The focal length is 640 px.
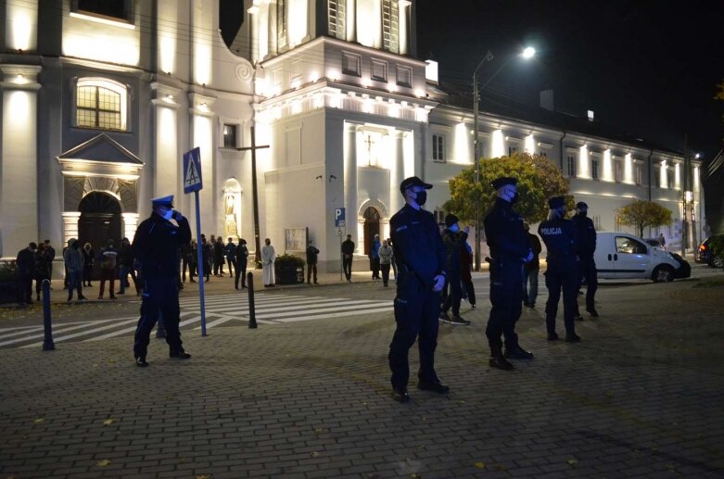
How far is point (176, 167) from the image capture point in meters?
30.4

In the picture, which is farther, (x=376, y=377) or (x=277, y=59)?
(x=277, y=59)

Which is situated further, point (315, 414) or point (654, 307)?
point (654, 307)

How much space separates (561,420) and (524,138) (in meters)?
42.5

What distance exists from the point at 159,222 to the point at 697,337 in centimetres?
766

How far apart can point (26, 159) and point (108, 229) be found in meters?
4.37

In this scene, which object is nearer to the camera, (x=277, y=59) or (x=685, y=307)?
(x=685, y=307)

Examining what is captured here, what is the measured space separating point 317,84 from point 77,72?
10740 mm

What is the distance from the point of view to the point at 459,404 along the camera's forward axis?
19.1 feet

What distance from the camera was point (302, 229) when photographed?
3247 cm

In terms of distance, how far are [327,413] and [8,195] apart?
25318 millimetres

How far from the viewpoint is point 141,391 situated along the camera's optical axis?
6426 millimetres

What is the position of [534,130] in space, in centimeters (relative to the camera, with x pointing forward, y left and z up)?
(4647, -1257, 797)

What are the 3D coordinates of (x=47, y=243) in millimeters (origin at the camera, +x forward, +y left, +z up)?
(20688, 10196, -120)

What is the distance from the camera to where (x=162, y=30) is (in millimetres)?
30031

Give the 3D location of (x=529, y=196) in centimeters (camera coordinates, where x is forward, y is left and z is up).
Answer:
(3459, -910, 231)

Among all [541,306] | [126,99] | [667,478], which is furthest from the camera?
[126,99]

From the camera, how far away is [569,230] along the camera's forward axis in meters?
9.00

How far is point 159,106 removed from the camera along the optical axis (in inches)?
1159

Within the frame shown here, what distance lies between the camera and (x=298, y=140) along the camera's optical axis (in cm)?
3291

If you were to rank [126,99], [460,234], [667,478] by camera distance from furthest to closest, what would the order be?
1. [126,99]
2. [460,234]
3. [667,478]

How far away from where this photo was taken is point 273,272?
957 inches

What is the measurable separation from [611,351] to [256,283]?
18748mm
